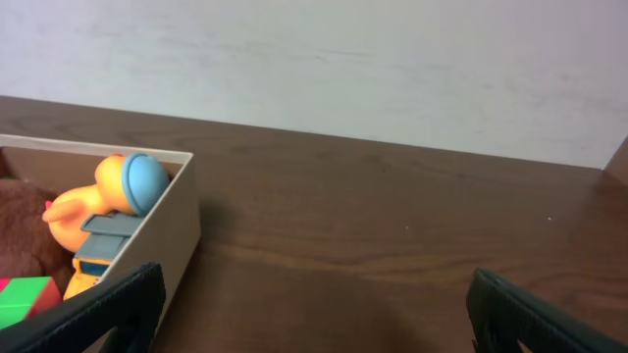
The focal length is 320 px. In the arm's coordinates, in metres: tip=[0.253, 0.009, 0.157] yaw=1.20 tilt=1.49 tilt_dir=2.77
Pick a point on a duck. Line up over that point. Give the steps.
Duck: at (83, 205)
Spot straight below the gripper: below the image
Offset right in the image ~ -0.173 m
Offset up in the image ~ 0.135 m
Image right, in the arm's axes = (cos(yaw), sin(yaw)) = (cos(1.20), sin(1.20)) = (0.362, 0.932)
Image up, in the arm's axes = (-sin(yaw), cos(yaw)) = (-0.932, 0.362)
Move = offset right * image right + offset up * image up = -0.173 * (0.362, 0.932) + 0.135 * (-0.932, 0.362) = (-0.188, -0.112) m
Target = tip + move = (0.253, 0.009) + (-0.188, -0.112) = (0.065, -0.103) m
Length of the move = sqrt((-0.188)**2 + (-0.112)**2) = 0.219 m
Lined up to begin with (within 0.02 m)? 0.219 >= 0.02, so no
